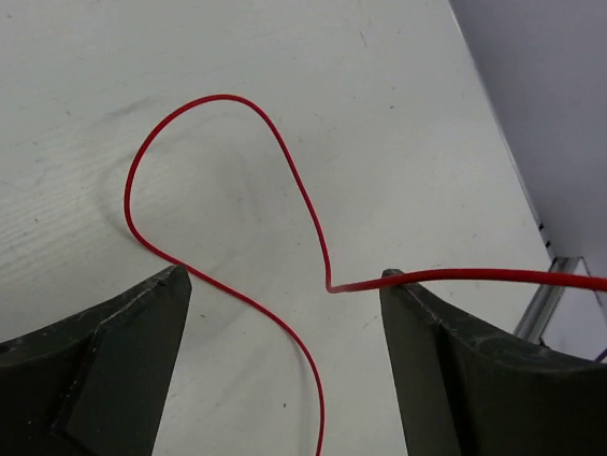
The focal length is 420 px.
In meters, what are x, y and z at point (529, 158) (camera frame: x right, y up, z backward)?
(0.327, 0.100, -0.612)

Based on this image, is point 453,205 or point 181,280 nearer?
point 181,280

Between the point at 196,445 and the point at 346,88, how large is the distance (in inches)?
11.89

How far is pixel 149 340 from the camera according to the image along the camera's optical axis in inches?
4.44

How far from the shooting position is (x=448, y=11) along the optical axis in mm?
511

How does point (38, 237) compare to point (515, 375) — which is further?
point (38, 237)

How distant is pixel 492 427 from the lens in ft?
0.213

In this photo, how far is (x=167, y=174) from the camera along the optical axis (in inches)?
10.28

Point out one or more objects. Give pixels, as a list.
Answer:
- thin red cable (301,187)

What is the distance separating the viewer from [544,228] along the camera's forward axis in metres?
0.648

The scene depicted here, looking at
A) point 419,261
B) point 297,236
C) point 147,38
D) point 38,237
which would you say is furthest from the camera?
point 419,261

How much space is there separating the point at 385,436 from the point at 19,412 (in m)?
0.337

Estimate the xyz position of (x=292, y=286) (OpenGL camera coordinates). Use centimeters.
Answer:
(-0.8, -4.3, -30.9)

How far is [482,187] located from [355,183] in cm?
21.7

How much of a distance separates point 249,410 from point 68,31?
253mm

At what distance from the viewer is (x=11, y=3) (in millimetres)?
220

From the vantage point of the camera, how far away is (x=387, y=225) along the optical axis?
384 mm

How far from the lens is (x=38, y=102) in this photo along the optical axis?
0.728 feet
